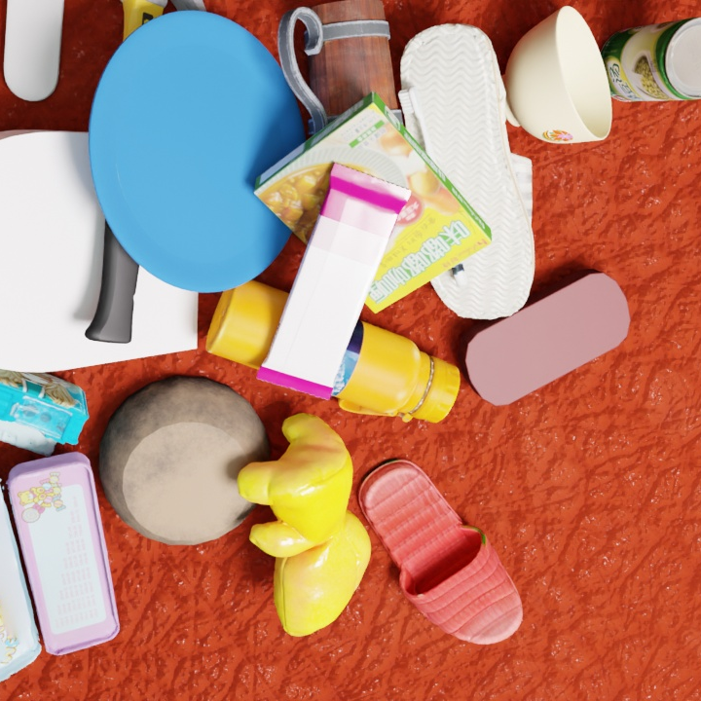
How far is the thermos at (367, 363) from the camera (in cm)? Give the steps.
Edges: (213, 313), (454, 403)
True size across the line of sight ~ 24.1 cm
Apparent size = sqrt((454 - 213)**2 + (403 - 313)**2) = 257 px
Focal length ~ 890 px
Depth = focal length * true size / apparent size = 890 * 24.1 / 257 = 83.5 cm
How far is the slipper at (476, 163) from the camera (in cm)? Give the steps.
Edges: (443, 25), (493, 320)
True size across the line of sight ~ 27.0 cm
Apparent size = sqrt((493 - 443)**2 + (320 - 25)**2) = 299 px
Depth = focal length * true size / apparent size = 890 * 27.0 / 299 = 80.4 cm
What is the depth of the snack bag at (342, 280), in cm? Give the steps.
Edges: (372, 176), (296, 389)
True size across the line of sight ~ 19.2 cm
Apparent size = sqrt((372 - 296)**2 + (389 - 176)**2) = 226 px
Depth = focal length * true size / apparent size = 890 * 19.2 / 226 = 75.6 cm
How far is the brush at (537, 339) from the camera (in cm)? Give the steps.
Edges: (469, 380), (626, 299)
True size across the line of sight ~ 17.5 cm
Apparent size = sqrt((626 - 469)**2 + (380 - 299)**2) = 177 px
Depth = focal length * true size / apparent size = 890 * 17.5 / 177 = 88.0 cm
